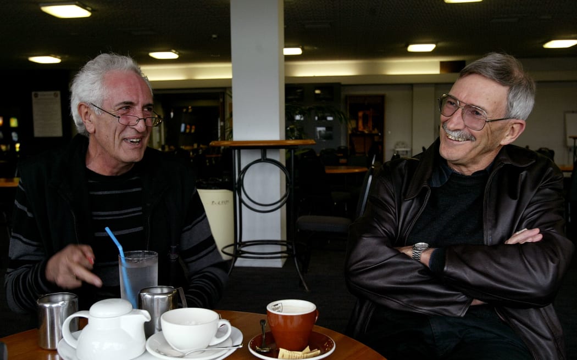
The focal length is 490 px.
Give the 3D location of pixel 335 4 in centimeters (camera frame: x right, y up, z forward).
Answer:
(60, 226, 636)

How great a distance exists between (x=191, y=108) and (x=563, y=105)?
33.6ft

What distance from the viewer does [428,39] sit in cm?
882

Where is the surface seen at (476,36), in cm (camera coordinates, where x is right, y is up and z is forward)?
(324, 247, 851)

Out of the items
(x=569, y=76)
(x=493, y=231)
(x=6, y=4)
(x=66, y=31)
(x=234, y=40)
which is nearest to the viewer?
(x=493, y=231)

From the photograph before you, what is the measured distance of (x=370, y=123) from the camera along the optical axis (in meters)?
12.1

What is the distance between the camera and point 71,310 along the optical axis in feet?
3.43

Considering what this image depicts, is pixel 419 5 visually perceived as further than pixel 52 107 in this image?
No

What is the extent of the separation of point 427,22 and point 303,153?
8.80ft

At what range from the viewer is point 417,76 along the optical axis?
1116 centimetres

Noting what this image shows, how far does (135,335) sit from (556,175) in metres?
1.45

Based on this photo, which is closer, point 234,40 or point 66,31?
point 234,40

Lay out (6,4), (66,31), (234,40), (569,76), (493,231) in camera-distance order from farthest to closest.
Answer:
1. (569,76)
2. (66,31)
3. (6,4)
4. (234,40)
5. (493,231)

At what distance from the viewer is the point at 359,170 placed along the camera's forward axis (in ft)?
20.6

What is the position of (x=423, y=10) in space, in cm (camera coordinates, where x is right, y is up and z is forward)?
(181, 227, 661)

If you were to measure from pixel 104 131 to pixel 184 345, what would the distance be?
3.10ft

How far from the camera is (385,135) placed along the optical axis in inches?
478

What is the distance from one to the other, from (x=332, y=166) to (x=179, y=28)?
320 cm

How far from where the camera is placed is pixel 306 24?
7512mm

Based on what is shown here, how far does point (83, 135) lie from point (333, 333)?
115cm

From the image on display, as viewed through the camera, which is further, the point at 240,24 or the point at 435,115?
the point at 435,115

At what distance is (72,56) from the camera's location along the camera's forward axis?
400 inches

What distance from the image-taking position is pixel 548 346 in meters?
1.47
